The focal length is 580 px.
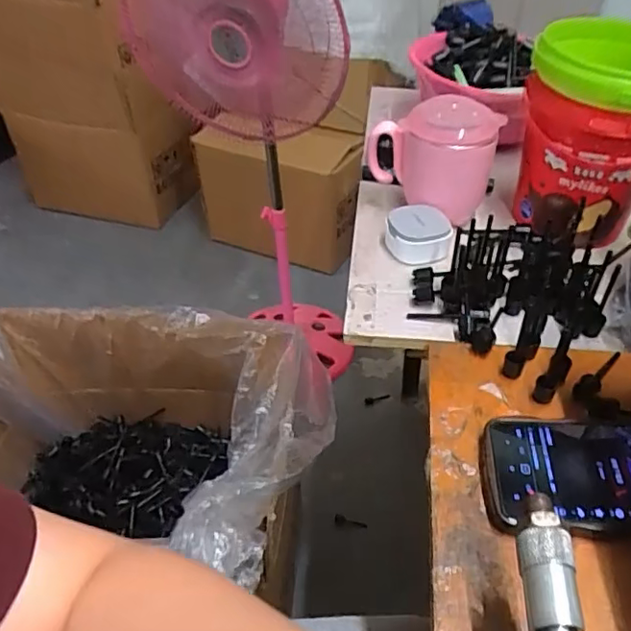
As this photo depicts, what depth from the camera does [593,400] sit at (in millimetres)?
362

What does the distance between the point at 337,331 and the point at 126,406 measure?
2.045ft

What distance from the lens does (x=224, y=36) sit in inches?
36.68

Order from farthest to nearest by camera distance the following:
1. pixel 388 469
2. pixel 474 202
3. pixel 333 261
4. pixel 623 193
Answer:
pixel 333 261 > pixel 388 469 > pixel 474 202 > pixel 623 193

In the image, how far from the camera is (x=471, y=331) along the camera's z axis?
42.0 centimetres

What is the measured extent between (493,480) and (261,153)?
1.272 meters

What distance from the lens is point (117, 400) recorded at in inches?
38.75

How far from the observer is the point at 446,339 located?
0.432 metres

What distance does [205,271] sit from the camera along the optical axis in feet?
6.239

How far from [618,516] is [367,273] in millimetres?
273

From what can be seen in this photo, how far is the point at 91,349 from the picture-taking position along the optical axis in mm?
921

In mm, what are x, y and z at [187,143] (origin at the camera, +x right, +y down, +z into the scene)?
(-332, -453, 1685)

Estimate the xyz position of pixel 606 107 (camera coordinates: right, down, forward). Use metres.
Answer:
(0.219, -0.156, 0.427)

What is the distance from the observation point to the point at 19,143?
6.198ft

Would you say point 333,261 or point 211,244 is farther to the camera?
point 211,244

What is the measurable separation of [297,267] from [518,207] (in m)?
1.198

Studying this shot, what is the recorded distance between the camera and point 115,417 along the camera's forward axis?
3.277ft

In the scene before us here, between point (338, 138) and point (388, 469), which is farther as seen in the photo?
point (338, 138)

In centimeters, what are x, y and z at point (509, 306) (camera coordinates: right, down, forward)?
(15.6, -0.7, 44.8)

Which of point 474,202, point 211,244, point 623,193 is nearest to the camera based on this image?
point 623,193

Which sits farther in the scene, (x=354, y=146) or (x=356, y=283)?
(x=354, y=146)

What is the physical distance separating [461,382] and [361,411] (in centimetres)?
92.8

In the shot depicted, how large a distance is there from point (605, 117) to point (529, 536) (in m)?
0.344
